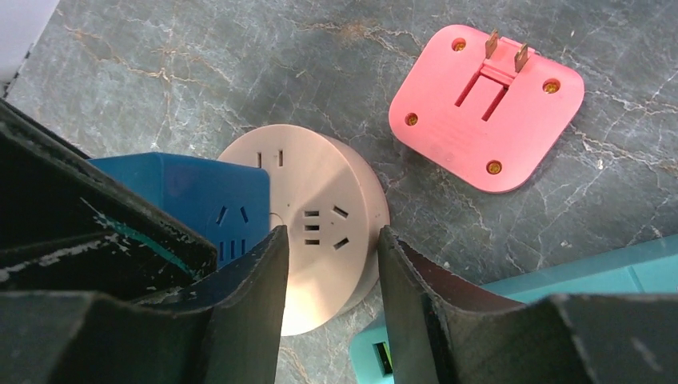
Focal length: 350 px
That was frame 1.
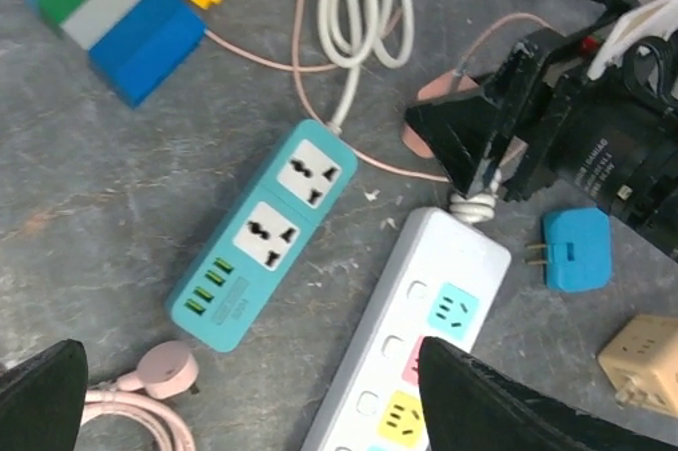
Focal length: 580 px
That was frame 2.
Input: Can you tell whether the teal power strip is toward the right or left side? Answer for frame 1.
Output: Right
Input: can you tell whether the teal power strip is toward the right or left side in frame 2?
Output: Left
